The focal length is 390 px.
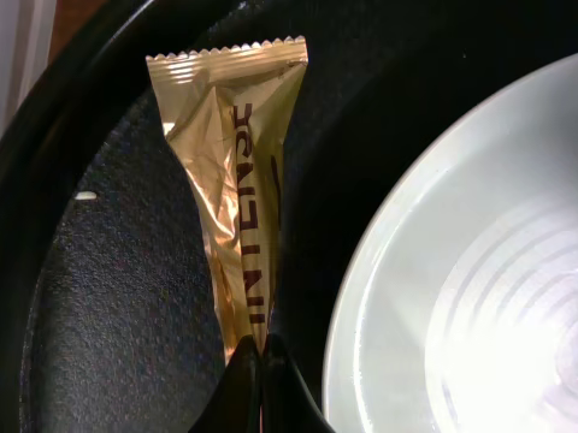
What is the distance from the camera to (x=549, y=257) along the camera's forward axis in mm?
130

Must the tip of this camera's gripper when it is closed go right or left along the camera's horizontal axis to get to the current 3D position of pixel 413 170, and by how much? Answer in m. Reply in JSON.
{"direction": "right", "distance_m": 0.041}

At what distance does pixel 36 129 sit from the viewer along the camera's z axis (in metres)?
0.106

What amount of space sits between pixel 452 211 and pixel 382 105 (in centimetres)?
4.0

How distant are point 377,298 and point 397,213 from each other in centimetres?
2.8

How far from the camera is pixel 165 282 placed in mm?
126

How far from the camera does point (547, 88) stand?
111mm

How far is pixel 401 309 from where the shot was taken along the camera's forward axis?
0.129 m

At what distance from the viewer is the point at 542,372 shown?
134 mm

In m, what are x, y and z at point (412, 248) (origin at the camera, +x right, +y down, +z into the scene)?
(0.038, 0.010, 0.125)

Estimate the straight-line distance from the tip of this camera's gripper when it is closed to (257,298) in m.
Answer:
0.014

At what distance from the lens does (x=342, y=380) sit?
119mm

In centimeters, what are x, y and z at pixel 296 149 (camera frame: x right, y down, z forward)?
(0.2, -2.1, 12.4)

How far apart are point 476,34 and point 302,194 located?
0.239 ft

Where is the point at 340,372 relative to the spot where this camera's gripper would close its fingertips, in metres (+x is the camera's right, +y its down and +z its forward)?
(0.022, 0.013, 0.023)

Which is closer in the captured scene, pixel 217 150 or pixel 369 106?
pixel 217 150

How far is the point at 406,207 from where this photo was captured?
11.8cm

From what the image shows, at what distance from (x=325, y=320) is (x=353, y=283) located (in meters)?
0.021

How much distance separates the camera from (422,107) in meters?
0.125

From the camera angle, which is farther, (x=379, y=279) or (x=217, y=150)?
(x=379, y=279)

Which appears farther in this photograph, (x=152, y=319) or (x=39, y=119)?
(x=152, y=319)

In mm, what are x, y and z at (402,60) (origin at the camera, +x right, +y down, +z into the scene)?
(35, -48, 123)

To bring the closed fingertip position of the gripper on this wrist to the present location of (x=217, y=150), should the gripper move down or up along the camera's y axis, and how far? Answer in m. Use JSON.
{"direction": "up", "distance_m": 0.051}

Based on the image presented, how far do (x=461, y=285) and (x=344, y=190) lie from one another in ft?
0.160

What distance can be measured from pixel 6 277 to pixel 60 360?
0.110ft
